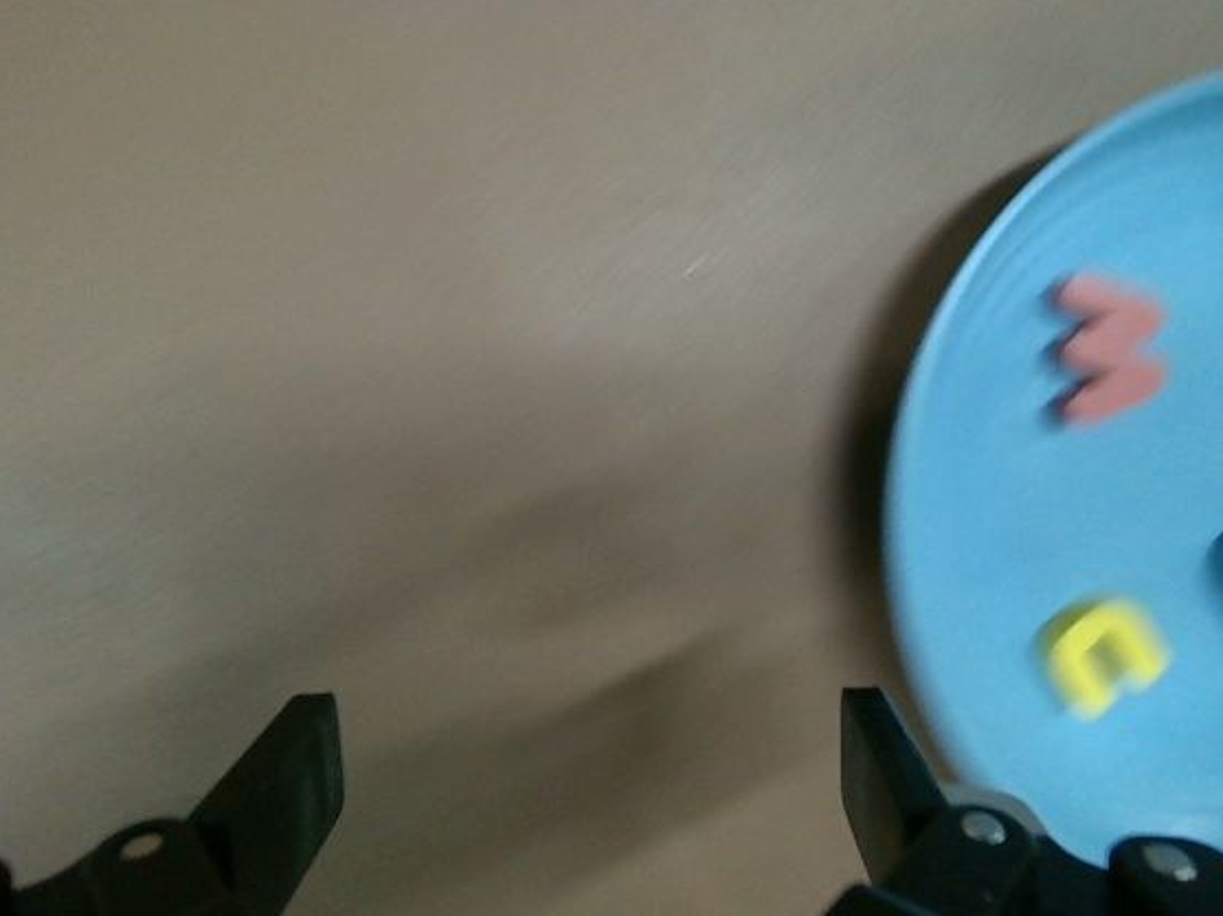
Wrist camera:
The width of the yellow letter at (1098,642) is 0.022 meters.
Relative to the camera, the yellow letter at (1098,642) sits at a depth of 0.206 meters.
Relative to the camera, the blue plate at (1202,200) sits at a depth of 0.206 meters.
